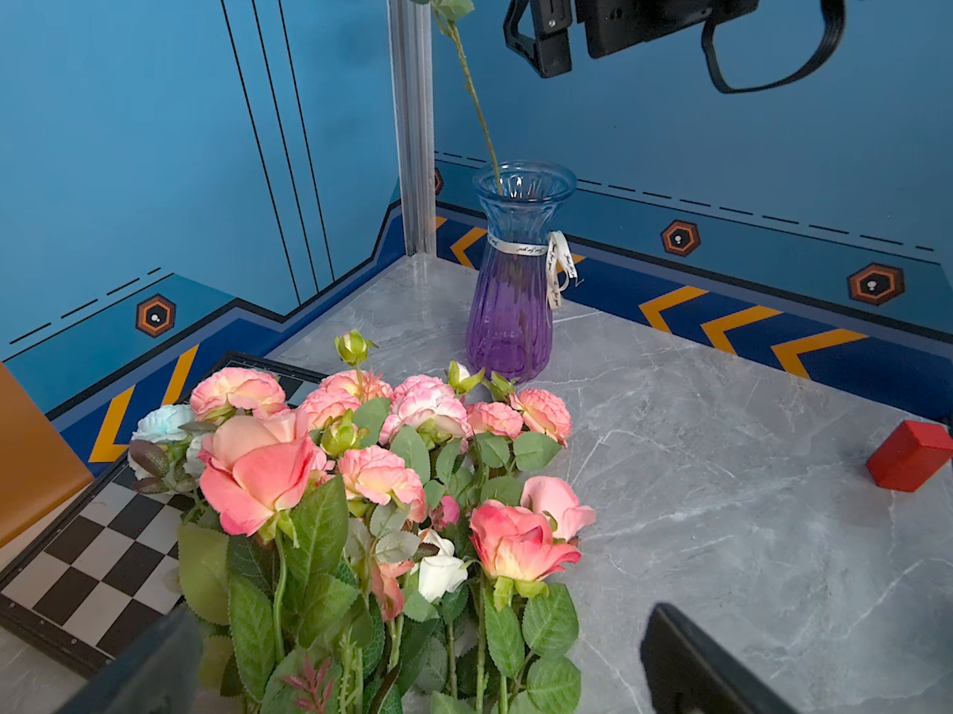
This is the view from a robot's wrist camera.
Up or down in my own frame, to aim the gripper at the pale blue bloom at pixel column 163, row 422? In the end effector's frame, the vertical direction toward the pale blue bloom at pixel column 163, row 422 is down.
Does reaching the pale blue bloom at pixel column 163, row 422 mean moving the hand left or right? For alignment with the pale blue bloom at pixel column 163, row 422, the direction of travel is left.
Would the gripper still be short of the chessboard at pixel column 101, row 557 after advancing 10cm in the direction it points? yes
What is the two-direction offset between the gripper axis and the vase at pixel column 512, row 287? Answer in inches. To center the vase at pixel column 512, row 287 on the tool axis, the gripper moves 3.7in right and 2.3in down.
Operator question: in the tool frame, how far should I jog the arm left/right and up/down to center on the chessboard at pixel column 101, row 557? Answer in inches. To center the chessboard at pixel column 101, row 557 on the tool axis, the gripper moves 10.7in left and 8.6in down.
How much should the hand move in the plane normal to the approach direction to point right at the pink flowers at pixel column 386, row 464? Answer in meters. The alignment correction needed for the pink flowers at pixel column 386, row 464 in the gripper's frame is 0.026m left and 0.109m down.
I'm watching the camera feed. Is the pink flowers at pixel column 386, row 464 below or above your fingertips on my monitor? The pink flowers at pixel column 386, row 464 appears above the fingertips in the photo.
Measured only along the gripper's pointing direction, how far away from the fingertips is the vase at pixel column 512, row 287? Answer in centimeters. Measured along the approach axis, the fingertips are short of the vase at pixel column 512, row 287 by 41.2cm.
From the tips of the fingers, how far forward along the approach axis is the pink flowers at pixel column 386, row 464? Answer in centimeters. Moving straight along its axis, the tool tip reaches the level of the pink flowers at pixel column 386, row 464 after 19.2cm.
